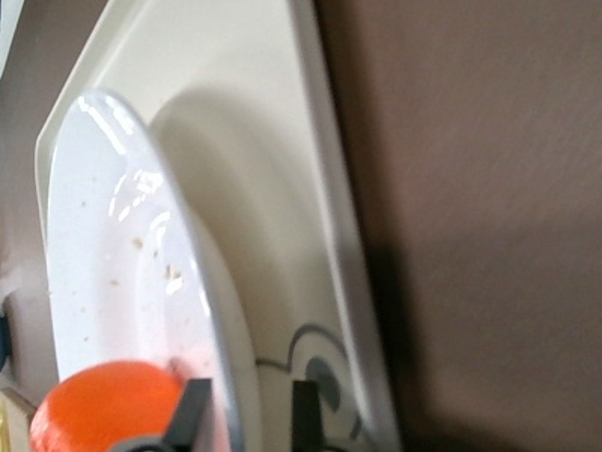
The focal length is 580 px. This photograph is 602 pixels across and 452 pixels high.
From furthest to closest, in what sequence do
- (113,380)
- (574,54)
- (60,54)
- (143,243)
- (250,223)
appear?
(60,54), (143,243), (113,380), (250,223), (574,54)

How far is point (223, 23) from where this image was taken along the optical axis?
193mm

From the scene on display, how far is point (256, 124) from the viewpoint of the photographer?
0.183 meters

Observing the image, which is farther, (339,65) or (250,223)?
(250,223)

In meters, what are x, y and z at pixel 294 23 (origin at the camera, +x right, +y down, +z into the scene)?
(-0.002, -0.052, 0.147)

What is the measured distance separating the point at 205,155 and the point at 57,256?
0.139 metres

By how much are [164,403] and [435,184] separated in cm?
14.0

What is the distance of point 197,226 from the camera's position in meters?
0.194

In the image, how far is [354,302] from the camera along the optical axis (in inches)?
5.64

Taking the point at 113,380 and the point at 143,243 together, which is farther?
the point at 143,243

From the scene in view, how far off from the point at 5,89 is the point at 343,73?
573 millimetres

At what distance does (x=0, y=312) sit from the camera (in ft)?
2.813

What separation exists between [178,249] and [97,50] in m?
0.139

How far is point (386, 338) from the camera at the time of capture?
146 millimetres

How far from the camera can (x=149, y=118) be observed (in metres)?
0.260

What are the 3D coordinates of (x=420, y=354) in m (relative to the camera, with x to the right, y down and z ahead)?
(0.028, 0.030, 0.137)

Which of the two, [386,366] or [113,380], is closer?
[386,366]

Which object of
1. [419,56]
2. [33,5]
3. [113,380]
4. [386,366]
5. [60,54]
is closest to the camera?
[419,56]

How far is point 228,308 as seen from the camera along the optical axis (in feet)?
0.576

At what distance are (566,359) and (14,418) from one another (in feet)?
2.544

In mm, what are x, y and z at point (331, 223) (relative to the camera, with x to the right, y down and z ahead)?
(8, -1, 144)

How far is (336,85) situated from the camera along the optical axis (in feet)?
0.492

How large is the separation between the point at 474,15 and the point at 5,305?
82.7 centimetres
